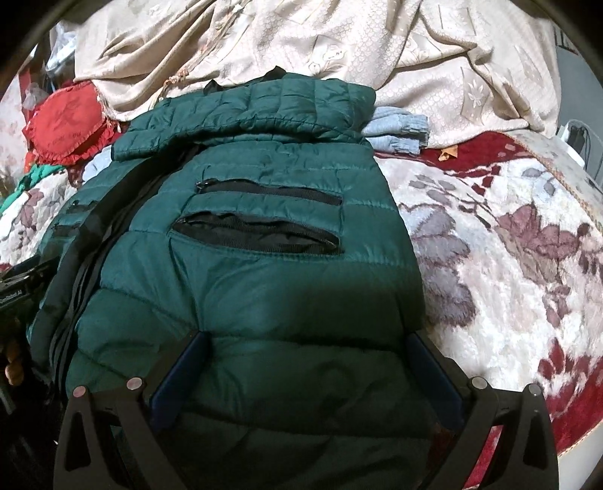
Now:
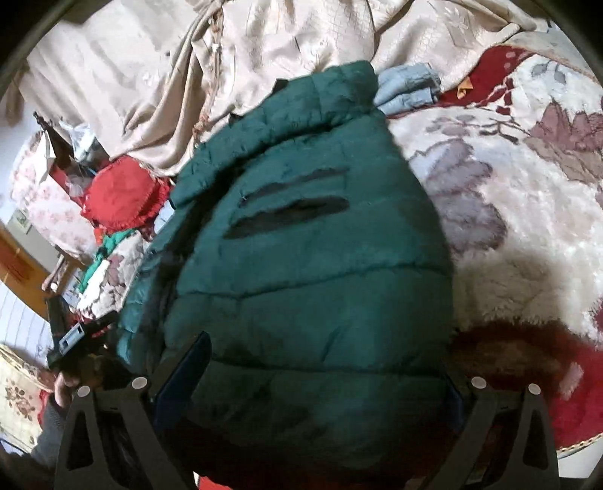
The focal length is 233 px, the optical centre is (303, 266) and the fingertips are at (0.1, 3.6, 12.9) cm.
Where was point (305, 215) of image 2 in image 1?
[286, 243]
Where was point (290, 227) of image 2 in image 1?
[265, 254]
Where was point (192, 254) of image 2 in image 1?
[126, 233]
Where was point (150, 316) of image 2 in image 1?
[59, 294]
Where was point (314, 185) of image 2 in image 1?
[303, 207]
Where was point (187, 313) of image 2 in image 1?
[113, 316]
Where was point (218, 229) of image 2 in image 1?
[166, 212]
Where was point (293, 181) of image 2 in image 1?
[273, 189]
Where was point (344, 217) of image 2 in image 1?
[339, 266]
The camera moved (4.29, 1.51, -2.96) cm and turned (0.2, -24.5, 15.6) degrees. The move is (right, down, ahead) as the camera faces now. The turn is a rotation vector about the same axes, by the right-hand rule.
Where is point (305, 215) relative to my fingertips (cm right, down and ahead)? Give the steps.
In image 1: (286, 243)
Lens distortion: small
With the camera's turn undone = (286, 243) rotated by (-0.2, 24.5, -15.6) degrees = (382, 234)
Parallax in x = 382 - 305 = 77 px
Pixels from centre = 382 - 303 = 79 px
Depth = (focal length * move right - pixels from centre * move ahead) / parallax = (233 * 4.29 - 79 * (-2.96)) / 77 = (999.57 - (-233.84)) / 77 = 1233.41 / 77 = 16.0 cm
Right of the camera = (x - centre x) * depth / focal length = (305 - 303) * 16.0 / 233 = 0.1 cm
Down from the camera = (y - centre y) * depth / focal length = (215 - 266) * 16.0 / 233 = -3.5 cm
Offset = (right, down, depth) - fingertips = (0.1, -3.5, 16.0) - (0.1, 3.6, 12.9) = (0.0, -7.1, 3.1) cm
Would the fingertips close on that exact spot? no
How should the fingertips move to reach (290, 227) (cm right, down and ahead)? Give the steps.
In image 1: (265, 254)
Lens distortion: small
With the camera's turn undone = (265, 254) rotated by (-0.2, 24.5, -15.6) degrees = (363, 252)
Parallax in x = 363 - 290 = 73 px
Pixels from centre = 363 - 303 = 60 px
Depth = (focal length * move right - pixels from centre * move ahead) / parallax = (233 * 4.29 - 60 * (-2.96)) / 73 = (999.57 - (-177.6)) / 73 = 1177.17 / 73 = 16.1 cm
Right of the camera = (x - centre x) * depth / focal length = (290 - 303) * 16.1 / 233 = -0.9 cm
Down from the camera = (y - centre y) * depth / focal length = (227 - 266) * 16.1 / 233 = -2.7 cm
Offset = (right, down, depth) - fingertips = (-0.9, -2.7, 16.1) - (0.1, 3.6, 12.9) = (-1.0, -6.3, 3.2) cm
Would the fingertips close on that exact spot? no
